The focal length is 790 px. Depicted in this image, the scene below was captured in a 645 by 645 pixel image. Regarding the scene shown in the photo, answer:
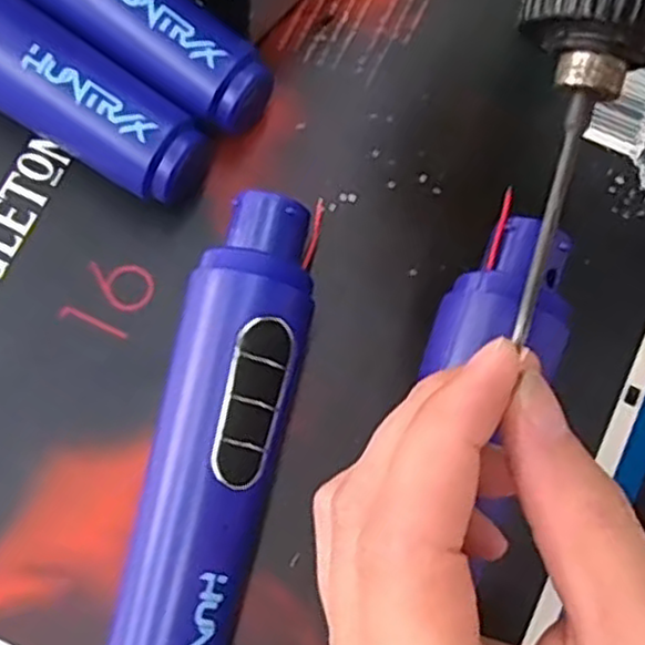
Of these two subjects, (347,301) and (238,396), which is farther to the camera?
(347,301)

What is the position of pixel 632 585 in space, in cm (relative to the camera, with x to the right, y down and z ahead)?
(6.1, 5.2, 15.5)

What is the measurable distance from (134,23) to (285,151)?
2.58 inches

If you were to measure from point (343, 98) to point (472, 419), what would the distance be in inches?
6.95

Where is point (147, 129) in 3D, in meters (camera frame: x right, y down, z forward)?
(-0.056, -0.061, 0.255)

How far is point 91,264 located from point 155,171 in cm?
4.1

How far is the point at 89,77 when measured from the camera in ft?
0.845

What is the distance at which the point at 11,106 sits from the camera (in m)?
0.269

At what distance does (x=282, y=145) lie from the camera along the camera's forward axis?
0.954 feet

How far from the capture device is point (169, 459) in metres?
0.229

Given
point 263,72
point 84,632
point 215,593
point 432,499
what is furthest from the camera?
point 263,72

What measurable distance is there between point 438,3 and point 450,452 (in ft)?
0.702

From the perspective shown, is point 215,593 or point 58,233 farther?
point 58,233

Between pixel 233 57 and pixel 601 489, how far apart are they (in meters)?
0.182

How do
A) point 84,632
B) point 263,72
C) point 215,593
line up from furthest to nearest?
point 263,72 > point 84,632 > point 215,593

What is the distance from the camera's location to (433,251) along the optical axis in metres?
0.283

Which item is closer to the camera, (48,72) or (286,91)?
(48,72)

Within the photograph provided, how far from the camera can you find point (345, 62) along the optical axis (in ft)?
0.983

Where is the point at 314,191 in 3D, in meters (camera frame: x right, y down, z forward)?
(-0.003, -0.047, 0.287)

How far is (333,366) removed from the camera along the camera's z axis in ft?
0.896

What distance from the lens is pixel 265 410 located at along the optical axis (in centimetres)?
23.3

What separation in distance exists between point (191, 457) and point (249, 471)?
0.058 feet

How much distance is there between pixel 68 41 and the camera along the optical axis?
26.6 cm
